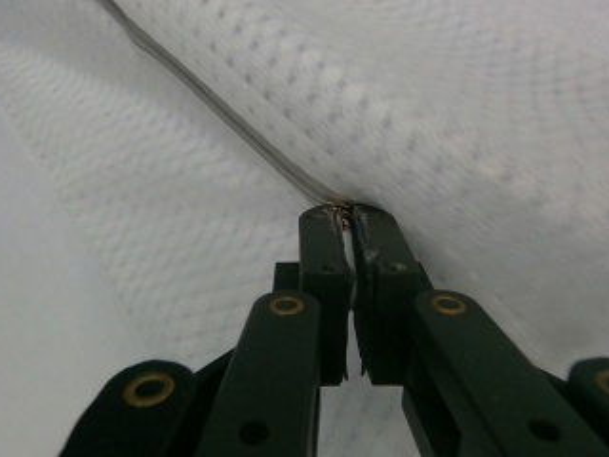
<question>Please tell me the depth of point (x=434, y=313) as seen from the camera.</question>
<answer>6.9 centimetres</answer>
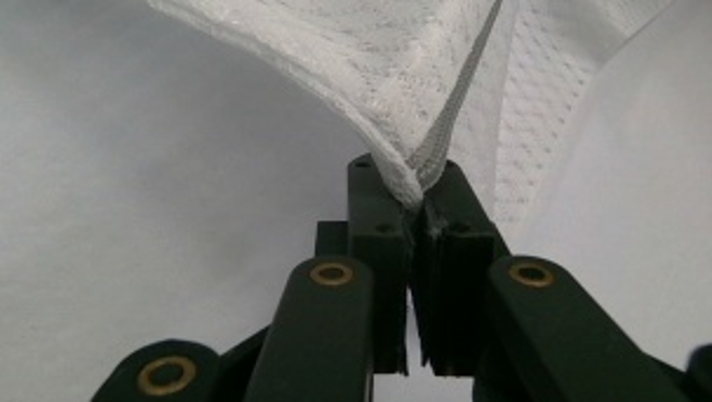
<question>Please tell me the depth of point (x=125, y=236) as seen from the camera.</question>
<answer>11.3 centimetres</answer>
